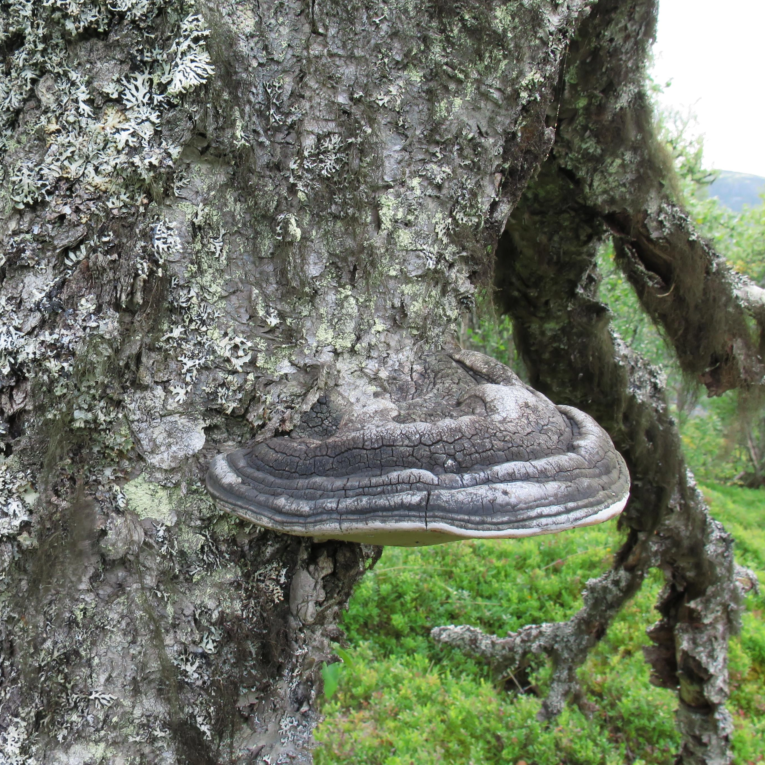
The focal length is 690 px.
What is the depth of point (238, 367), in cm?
30.9
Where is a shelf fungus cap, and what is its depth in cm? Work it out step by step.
Position in the image: (428, 462)
Edge pixels: (206, 478), (616, 452)
Apparent size = sqrt((616 - 206)**2 + (478 - 452)**2) = 411 px
Actual size ~ 16.8 cm
Depth = focal length * actual size / apparent size = 690 * 16.8 / 411 = 28.2 cm
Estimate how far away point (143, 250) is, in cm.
29.2
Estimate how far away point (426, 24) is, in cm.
32.8
